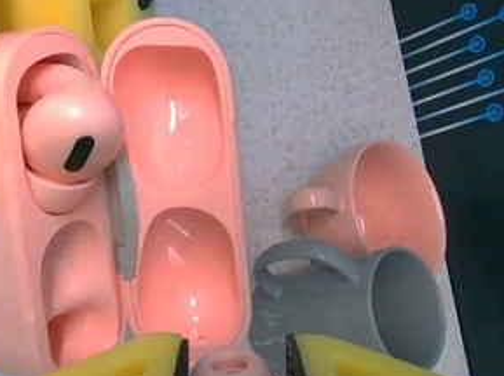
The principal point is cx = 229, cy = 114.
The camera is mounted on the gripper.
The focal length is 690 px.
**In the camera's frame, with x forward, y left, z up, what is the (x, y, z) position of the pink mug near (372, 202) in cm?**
57.3, -12.0, -7.4

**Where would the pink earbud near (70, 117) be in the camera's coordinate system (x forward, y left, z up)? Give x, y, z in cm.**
9.9, 2.3, 0.0

